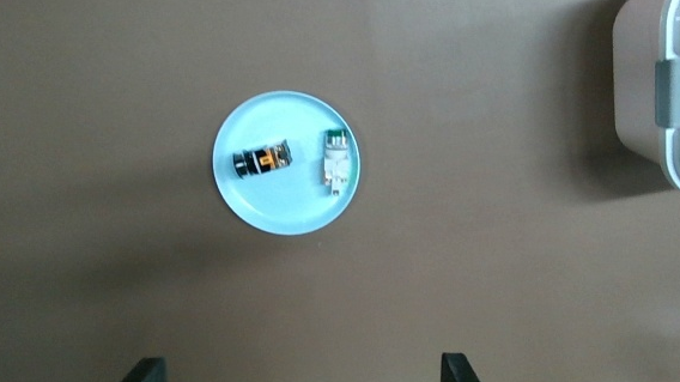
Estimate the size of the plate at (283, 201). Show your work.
Physical size ≈ 18.6 cm
Opposite edges: (213, 162), (359, 162)
Size in pixels = 359 - 213 = 146 px
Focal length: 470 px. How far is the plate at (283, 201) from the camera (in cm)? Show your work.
Depth = focal length · physical size / size in pixels = 470 · 18.6 / 146 = 59.9 cm
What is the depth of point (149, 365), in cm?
14.1
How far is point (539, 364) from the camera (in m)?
0.685
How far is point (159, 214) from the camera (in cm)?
62.3
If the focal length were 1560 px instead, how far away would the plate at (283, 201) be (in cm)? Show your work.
Depth = focal length · physical size / size in pixels = 1560 · 18.6 / 146 = 198.7 cm
